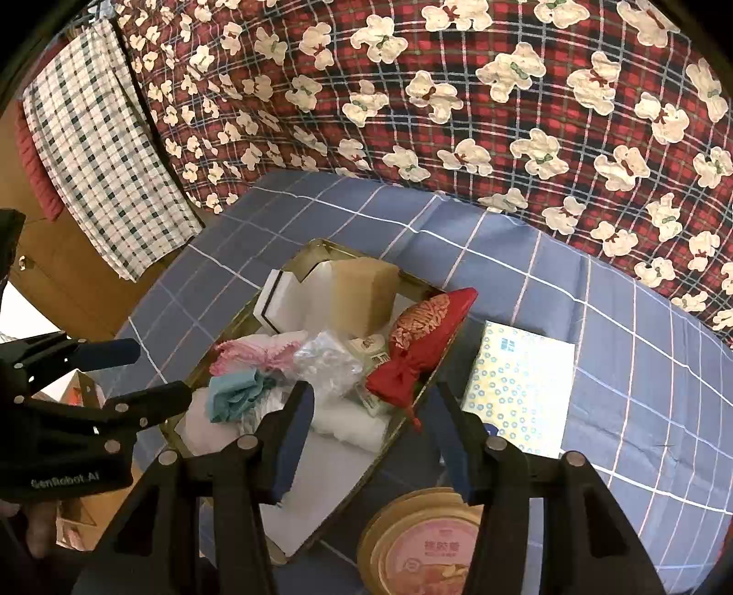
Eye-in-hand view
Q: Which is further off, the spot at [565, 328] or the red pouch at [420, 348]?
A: The more distant is the spot at [565, 328].
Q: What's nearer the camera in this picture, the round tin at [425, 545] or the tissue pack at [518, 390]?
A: The round tin is closer to the camera.
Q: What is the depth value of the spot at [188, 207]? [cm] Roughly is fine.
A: Roughly 78 centimeters from the viewpoint.
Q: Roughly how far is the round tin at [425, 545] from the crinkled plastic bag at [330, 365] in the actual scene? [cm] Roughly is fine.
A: Estimated: 16 centimeters.
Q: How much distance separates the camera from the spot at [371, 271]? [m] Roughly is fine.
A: The depth is 0.23 meters.
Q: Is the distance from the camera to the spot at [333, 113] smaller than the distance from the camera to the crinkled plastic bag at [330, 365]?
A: Nope.
